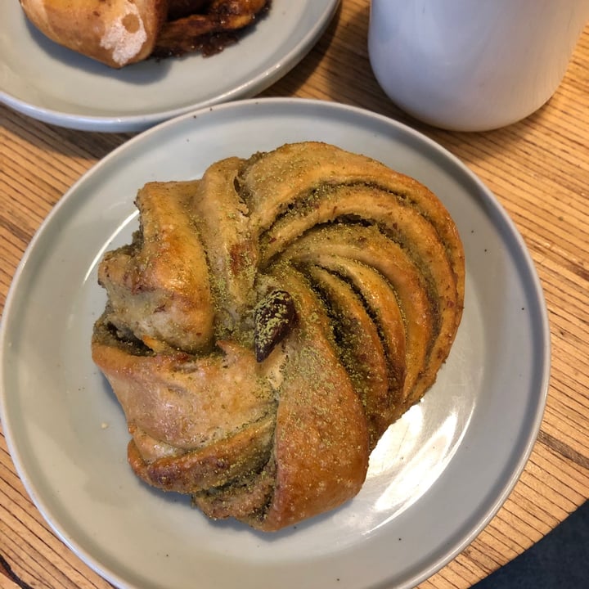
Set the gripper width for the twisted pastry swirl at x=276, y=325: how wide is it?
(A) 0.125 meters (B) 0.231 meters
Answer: (A) 0.125 meters
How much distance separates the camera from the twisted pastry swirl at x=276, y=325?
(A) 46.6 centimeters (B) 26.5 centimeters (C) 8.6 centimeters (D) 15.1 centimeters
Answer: (B) 26.5 centimeters
